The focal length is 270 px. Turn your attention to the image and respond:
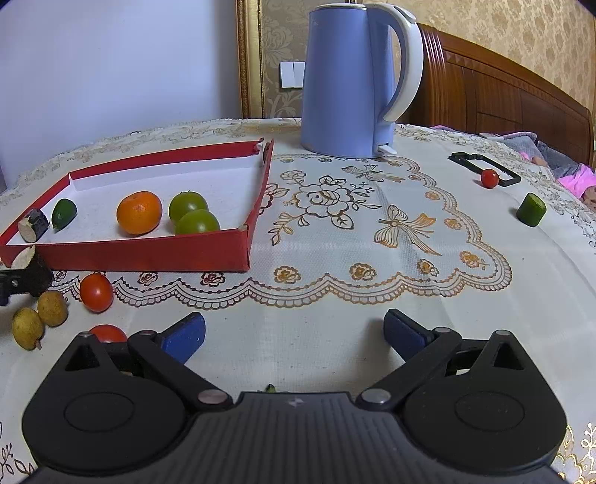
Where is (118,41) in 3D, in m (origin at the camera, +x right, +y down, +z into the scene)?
(-0.617, -0.722, 0.624)

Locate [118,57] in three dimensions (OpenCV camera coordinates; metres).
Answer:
(-0.617, -0.670, 0.659)

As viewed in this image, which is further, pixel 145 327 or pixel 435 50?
pixel 435 50

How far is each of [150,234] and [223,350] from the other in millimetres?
144

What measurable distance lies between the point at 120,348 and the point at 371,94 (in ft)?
1.235

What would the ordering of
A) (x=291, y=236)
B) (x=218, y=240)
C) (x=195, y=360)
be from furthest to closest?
(x=291, y=236) > (x=218, y=240) > (x=195, y=360)

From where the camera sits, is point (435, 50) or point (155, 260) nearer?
point (155, 260)

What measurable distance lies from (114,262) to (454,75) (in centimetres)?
115.3

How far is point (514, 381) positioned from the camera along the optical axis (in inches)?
1.93

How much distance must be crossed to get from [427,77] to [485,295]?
0.944 m

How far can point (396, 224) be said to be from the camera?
0.235m

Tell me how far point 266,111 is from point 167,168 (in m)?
0.609

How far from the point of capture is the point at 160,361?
2.73 inches

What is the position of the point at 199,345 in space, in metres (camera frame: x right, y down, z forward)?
(-0.049, 0.050, 0.131)

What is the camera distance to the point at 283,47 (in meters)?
0.705

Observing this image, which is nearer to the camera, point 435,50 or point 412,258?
point 412,258

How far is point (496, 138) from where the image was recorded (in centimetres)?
85.0

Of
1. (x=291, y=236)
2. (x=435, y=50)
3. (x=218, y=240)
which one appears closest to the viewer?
(x=218, y=240)

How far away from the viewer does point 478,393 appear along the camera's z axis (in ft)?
0.160

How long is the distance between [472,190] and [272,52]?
73.5 centimetres

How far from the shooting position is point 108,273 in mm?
190

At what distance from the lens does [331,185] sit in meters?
0.296

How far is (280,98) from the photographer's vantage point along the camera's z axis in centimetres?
80.6
